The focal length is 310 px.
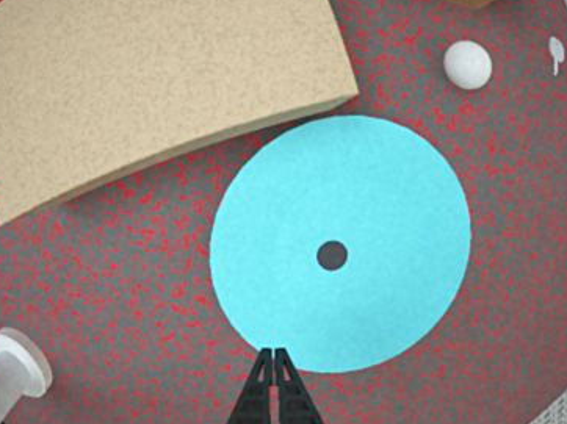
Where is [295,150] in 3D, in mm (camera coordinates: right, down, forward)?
(8, -42, 215)

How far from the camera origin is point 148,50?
0.454ft

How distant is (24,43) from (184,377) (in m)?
0.306

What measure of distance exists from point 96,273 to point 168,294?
0.228 feet

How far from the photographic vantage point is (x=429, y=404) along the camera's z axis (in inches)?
11.60

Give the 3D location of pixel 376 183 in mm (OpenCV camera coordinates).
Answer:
(71, -22, 234)

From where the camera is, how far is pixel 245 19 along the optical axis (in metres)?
0.139

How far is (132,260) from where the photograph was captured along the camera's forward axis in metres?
0.237

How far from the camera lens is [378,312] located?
257 mm

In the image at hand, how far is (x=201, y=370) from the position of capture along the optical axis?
26.2 cm

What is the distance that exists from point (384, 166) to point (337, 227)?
0.059m

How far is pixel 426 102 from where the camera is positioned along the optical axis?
0.227m

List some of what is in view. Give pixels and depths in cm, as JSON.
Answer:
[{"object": "key", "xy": [555, 52], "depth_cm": 21.8}, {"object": "plate", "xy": [351, 205], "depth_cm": 23.6}, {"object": "box", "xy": [148, 57], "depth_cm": 13.9}, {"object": "coin", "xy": [332, 255], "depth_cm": 24.1}, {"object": "ball", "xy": [467, 64], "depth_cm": 18.8}]

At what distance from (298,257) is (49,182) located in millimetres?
183

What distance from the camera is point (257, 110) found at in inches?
5.87
